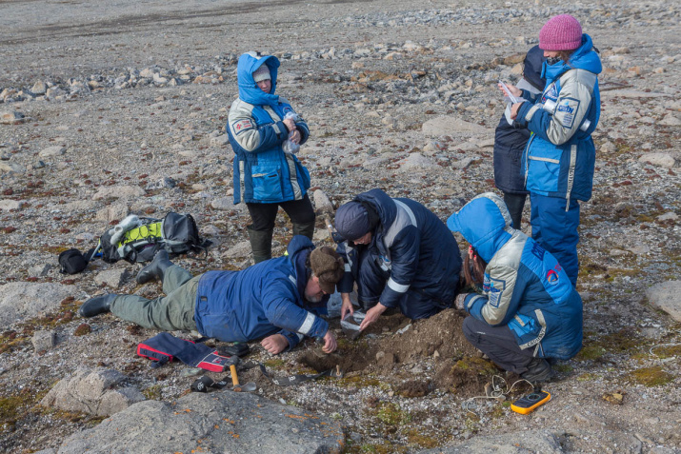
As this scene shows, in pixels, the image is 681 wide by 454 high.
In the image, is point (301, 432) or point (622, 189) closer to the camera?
point (301, 432)

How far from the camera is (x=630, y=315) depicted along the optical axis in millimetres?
5352

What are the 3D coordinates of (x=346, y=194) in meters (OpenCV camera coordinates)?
(0.09, -0.52, 9.02)

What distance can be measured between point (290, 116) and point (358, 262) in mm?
1804

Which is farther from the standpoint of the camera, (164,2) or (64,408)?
(164,2)

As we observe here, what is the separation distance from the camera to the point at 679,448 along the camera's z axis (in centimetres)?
355

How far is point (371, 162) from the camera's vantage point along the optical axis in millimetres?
10227

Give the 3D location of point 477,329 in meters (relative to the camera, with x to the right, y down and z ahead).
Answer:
(1.13, 0.85, 4.59)

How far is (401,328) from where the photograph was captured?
550 centimetres

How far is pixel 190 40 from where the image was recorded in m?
25.3

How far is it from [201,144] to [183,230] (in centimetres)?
480

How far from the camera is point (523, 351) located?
4.41m

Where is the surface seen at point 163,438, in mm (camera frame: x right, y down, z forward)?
(-1153, 1376, 3625)

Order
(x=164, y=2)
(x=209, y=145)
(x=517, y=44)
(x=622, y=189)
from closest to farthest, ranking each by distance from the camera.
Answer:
(x=622, y=189)
(x=209, y=145)
(x=517, y=44)
(x=164, y=2)

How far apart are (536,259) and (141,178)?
778cm

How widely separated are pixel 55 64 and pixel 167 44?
532cm

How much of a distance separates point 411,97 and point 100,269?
9.45 meters

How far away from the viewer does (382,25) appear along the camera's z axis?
28.3 meters

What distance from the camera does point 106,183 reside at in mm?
9875

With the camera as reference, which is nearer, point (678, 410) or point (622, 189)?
point (678, 410)

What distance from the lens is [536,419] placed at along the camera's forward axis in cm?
402

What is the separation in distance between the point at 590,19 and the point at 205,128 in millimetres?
21725

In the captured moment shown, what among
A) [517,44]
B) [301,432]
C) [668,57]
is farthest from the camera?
[517,44]
